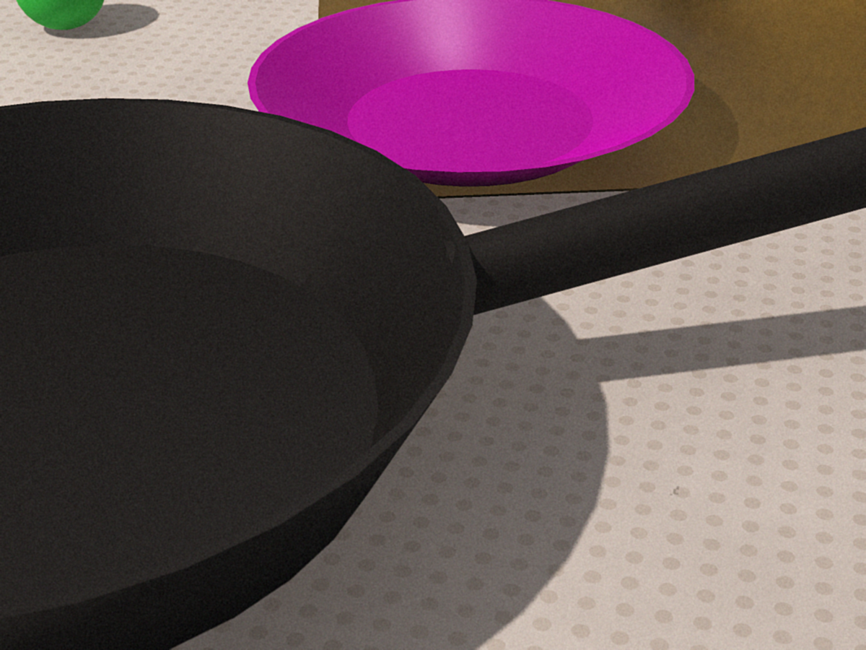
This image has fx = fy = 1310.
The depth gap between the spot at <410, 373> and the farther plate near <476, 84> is 0.198 m.
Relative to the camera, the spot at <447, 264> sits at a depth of 0.356 m.
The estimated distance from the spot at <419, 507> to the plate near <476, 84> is 0.257 m.
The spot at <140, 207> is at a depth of 0.438 m.
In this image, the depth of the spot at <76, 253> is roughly 0.436 m.
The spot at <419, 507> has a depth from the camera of 0.334 m.
